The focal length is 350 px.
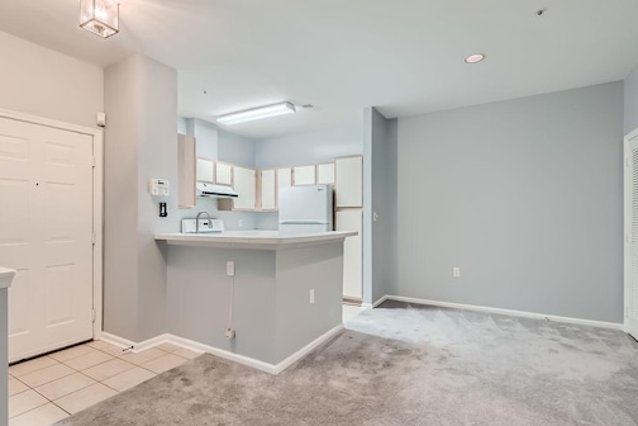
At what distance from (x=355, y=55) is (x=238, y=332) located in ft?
8.74

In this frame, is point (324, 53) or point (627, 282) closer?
point (324, 53)

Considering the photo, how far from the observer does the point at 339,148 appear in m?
5.82

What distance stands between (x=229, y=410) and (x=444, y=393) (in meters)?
1.44

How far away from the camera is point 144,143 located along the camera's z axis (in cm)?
305

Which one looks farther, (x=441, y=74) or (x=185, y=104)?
(x=185, y=104)

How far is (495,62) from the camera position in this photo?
347cm

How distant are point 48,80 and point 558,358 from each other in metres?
5.02

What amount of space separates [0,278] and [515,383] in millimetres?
3283

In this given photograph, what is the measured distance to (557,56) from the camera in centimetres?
335

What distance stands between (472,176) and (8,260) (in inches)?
199

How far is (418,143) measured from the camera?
5042mm

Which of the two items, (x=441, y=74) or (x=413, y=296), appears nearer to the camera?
(x=441, y=74)

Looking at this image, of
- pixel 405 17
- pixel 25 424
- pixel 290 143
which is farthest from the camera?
pixel 290 143

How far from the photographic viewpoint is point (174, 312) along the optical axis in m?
3.17

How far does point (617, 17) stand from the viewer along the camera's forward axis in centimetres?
274

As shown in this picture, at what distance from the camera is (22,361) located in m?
2.66

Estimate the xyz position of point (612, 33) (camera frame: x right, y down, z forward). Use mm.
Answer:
(2342, -1434, 2978)

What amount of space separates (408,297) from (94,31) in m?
4.65

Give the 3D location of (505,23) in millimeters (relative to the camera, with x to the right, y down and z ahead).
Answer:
(1413, -1438, 2775)

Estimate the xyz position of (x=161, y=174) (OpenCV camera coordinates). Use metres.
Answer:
(-1.50, -0.36, 3.19)

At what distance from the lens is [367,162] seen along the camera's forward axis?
188 inches

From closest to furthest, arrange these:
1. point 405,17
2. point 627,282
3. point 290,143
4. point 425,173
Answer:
point 405,17, point 627,282, point 425,173, point 290,143
